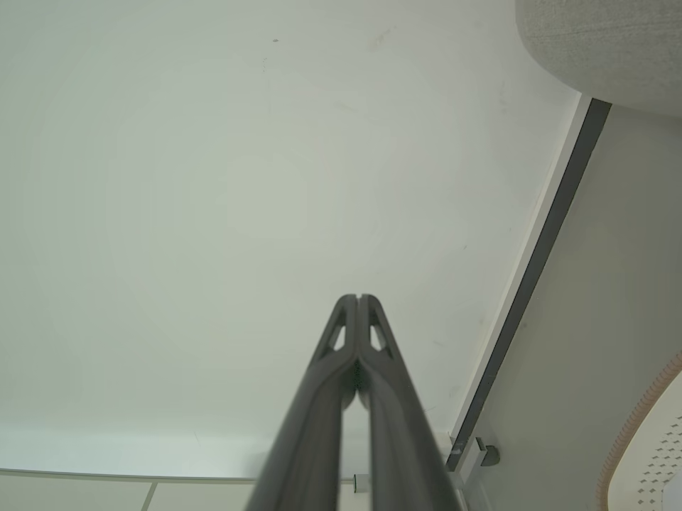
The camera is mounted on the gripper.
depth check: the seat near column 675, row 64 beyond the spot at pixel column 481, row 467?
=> Nope.
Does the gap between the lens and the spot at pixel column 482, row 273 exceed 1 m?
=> Nope.
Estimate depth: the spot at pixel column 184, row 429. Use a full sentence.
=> The spot at pixel column 184, row 429 sits 100.9 cm from the camera.
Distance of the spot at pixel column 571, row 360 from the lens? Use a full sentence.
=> The camera is separated from the spot at pixel column 571, row 360 by 64.9 cm.
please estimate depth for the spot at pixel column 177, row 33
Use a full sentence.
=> In camera coordinates, the spot at pixel column 177, row 33 has a depth of 56.0 cm.
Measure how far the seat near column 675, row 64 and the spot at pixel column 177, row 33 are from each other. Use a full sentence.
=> The real-world distance between the seat near column 675, row 64 and the spot at pixel column 177, row 33 is approximately 61.9 cm.
